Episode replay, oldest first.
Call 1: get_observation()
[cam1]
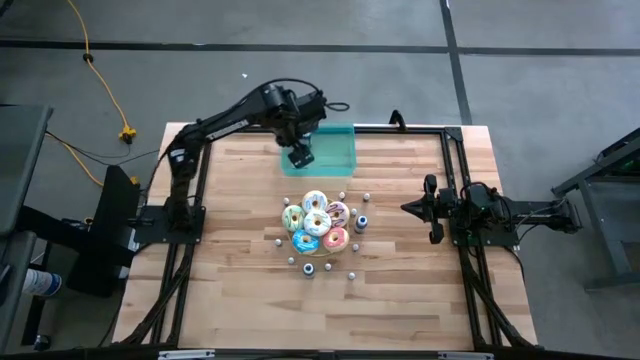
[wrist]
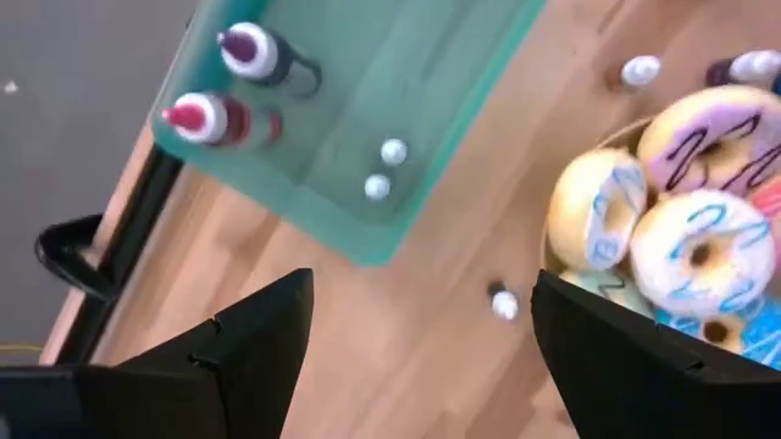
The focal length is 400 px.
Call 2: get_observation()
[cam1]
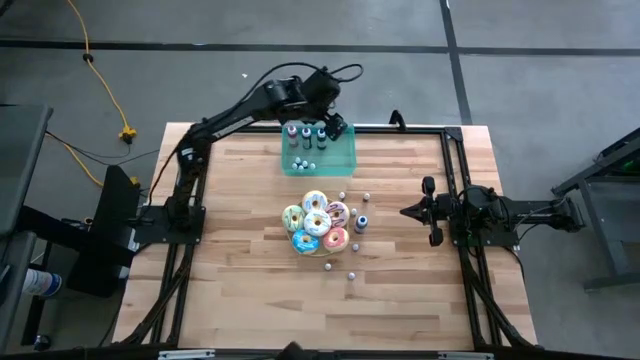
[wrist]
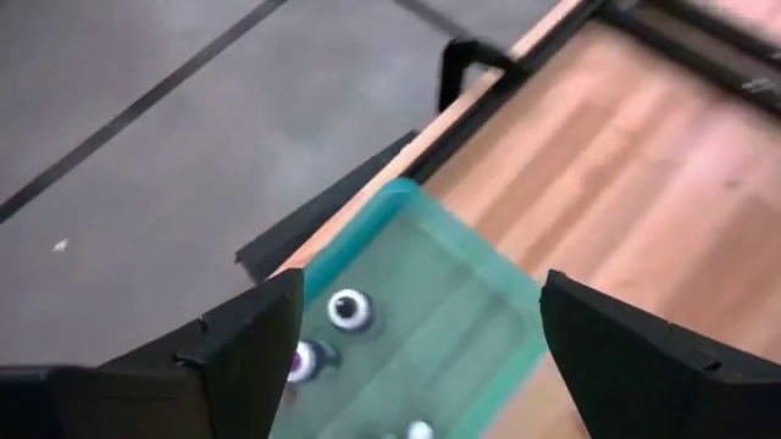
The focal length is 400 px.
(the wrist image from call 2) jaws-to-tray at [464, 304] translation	right: 0.06 m, then down: 0.14 m, then forward: 0.23 m
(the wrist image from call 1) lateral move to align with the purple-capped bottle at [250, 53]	left: 0.09 m
